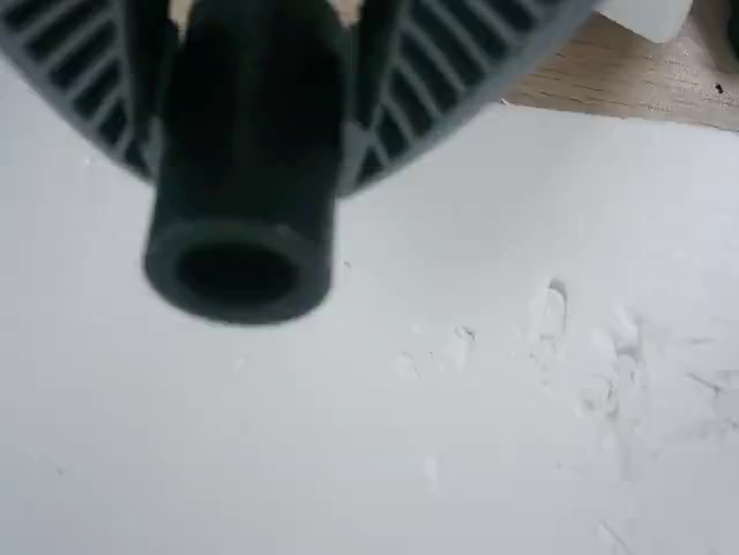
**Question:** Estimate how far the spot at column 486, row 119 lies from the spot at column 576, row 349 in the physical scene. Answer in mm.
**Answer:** 117

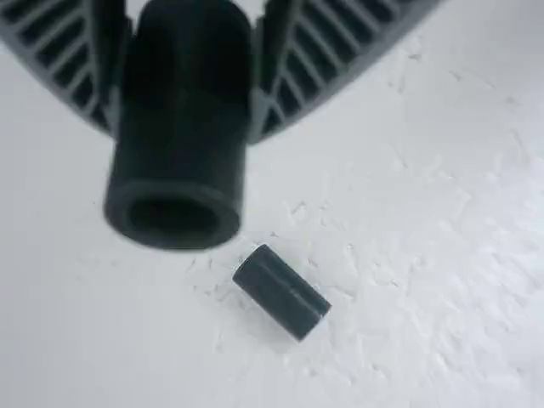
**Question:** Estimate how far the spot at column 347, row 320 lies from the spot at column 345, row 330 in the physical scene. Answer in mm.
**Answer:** 8

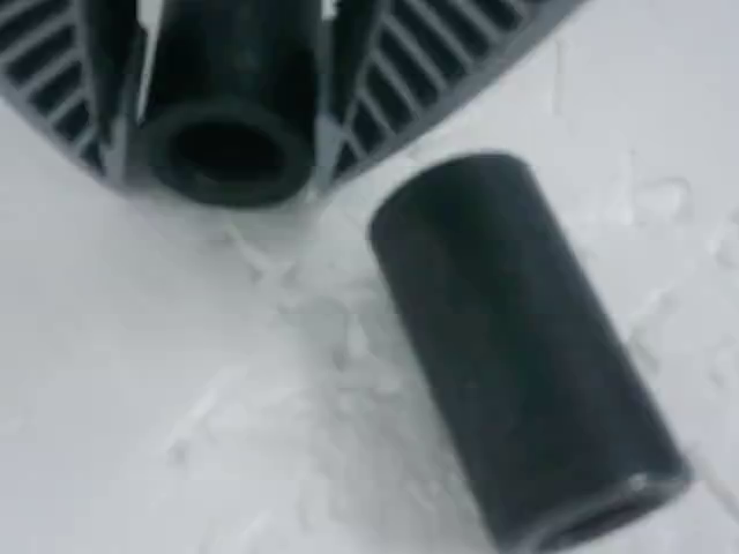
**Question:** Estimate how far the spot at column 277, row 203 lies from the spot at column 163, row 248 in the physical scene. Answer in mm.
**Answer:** 29

